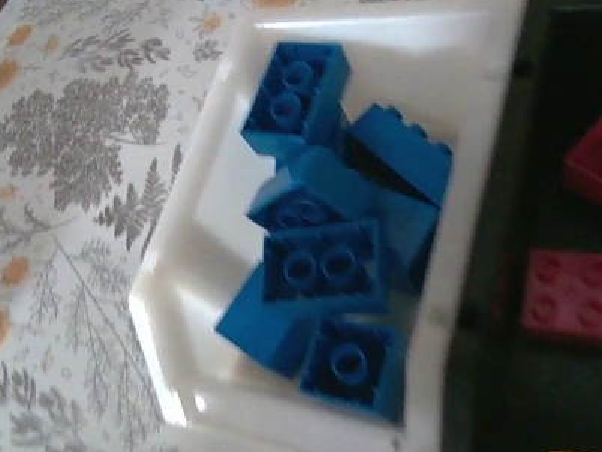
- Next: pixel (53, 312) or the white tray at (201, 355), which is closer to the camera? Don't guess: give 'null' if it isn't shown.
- the white tray at (201, 355)
